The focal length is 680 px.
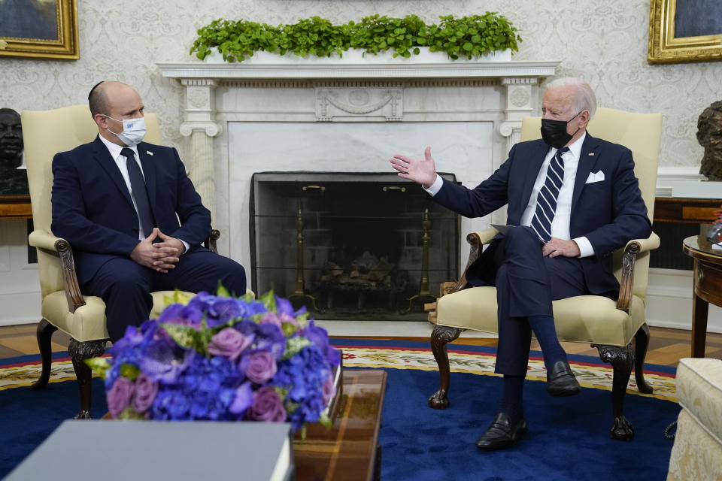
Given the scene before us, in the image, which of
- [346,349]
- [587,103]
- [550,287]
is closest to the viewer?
[550,287]

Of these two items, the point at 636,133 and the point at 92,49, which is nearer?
the point at 636,133

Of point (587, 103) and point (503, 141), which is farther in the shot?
point (503, 141)

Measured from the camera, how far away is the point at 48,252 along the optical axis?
261 centimetres

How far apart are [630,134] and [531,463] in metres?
1.45

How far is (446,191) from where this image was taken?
2734 millimetres

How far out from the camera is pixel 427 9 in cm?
426

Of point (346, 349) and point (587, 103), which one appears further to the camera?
point (346, 349)

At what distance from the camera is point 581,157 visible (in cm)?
264

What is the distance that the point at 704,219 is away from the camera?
3.40 m

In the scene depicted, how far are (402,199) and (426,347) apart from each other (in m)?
1.05

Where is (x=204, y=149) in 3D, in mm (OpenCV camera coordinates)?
(-964, -565, 4215)

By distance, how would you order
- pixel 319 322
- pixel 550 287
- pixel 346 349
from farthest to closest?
pixel 319 322
pixel 346 349
pixel 550 287

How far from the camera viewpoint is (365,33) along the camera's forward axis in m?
3.95

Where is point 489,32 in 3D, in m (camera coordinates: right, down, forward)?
(0.73, -1.18, 3.88)

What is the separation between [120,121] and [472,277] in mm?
1528

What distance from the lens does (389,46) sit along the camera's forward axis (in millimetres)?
4008

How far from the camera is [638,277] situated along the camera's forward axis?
259cm

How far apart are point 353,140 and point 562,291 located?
2202 mm

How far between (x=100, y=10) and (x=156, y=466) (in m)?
3.98

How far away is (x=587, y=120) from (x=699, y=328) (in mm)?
886

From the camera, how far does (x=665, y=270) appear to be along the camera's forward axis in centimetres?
405

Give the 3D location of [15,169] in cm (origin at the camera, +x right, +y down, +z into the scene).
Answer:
(-186, -38, 367)
